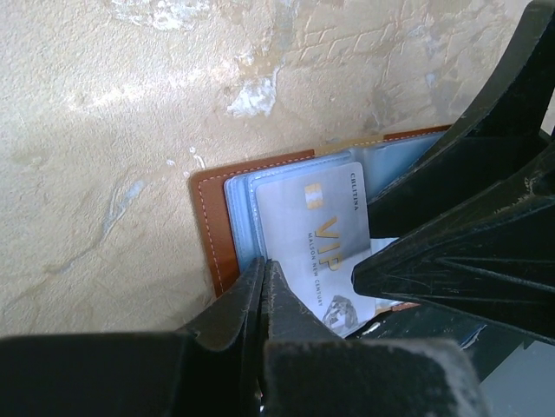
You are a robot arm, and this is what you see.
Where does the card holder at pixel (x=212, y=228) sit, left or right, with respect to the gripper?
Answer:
Left.
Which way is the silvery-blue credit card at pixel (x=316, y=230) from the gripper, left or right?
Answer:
Right.
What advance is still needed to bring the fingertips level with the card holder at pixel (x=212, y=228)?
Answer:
0.4 inches.
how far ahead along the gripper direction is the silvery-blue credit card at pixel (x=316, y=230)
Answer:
0.6 inches.
